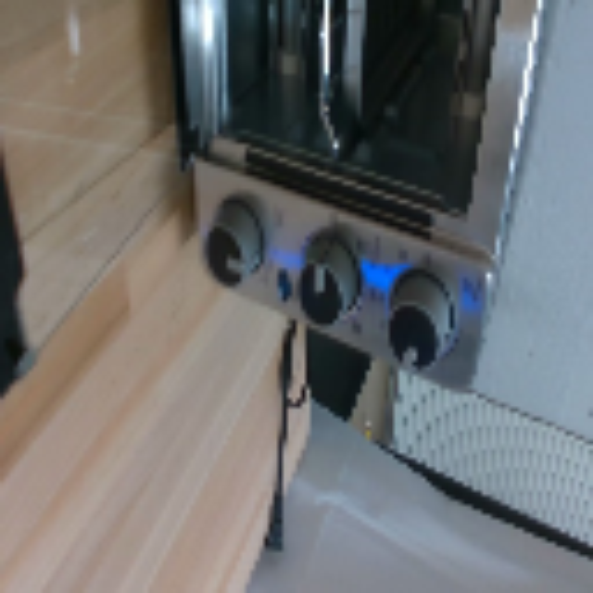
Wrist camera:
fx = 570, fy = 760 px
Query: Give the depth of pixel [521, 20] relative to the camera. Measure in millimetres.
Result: 268 millimetres
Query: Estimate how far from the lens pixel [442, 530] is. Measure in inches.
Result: 30.8 inches
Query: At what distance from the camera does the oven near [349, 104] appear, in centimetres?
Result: 35.5 centimetres
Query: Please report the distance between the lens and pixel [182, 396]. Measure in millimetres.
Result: 458 millimetres
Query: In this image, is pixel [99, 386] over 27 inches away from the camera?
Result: nope
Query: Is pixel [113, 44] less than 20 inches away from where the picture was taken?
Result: yep
